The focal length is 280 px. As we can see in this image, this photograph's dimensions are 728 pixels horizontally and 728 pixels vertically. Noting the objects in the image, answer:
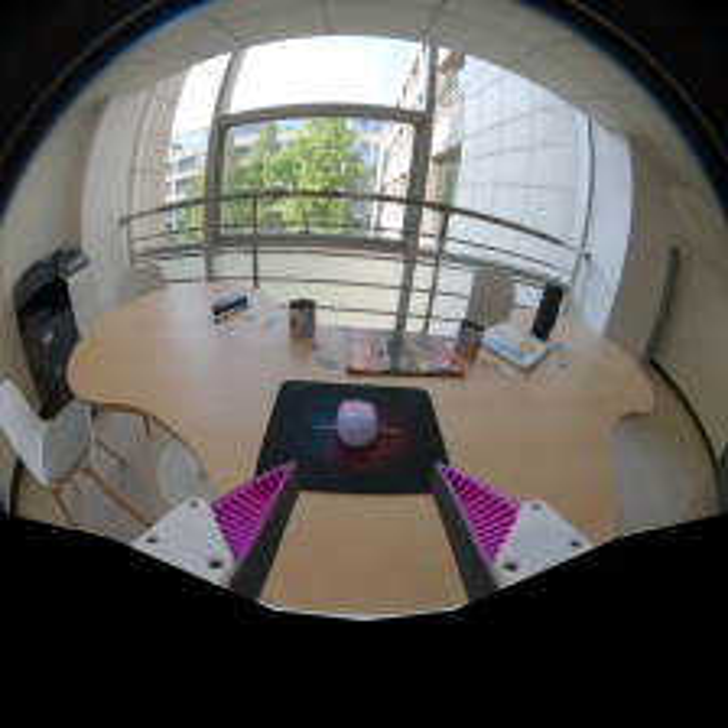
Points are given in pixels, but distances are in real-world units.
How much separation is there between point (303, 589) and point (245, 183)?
220.2 cm

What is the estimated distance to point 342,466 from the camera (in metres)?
0.408

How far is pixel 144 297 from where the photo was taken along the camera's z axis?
92.7cm

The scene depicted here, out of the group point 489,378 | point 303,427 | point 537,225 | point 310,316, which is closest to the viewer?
point 303,427

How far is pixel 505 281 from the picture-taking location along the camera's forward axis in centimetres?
159.4

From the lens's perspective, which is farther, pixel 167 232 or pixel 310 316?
pixel 167 232

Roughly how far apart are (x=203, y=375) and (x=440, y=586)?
0.589 meters

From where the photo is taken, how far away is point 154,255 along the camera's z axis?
1.797 m

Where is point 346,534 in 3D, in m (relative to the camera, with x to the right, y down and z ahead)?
(-0.023, 0.218, 0.314)

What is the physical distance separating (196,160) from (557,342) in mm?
2579

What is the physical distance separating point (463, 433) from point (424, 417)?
0.080 m

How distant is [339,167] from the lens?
1577 millimetres

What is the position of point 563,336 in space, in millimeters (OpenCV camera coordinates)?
(837, -112, 976)

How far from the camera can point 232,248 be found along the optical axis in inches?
73.10

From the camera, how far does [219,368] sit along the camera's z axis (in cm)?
57.7

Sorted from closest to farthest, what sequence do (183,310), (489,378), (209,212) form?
(489,378)
(183,310)
(209,212)

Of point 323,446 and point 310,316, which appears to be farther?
point 310,316

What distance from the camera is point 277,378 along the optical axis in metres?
0.573

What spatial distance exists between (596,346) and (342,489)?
49.59 inches

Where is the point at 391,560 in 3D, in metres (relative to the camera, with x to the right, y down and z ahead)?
(0.033, 0.243, 0.286)

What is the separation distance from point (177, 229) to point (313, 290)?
1.291 metres

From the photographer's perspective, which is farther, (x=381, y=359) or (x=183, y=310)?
(x=183, y=310)

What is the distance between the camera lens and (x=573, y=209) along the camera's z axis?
1.754 meters
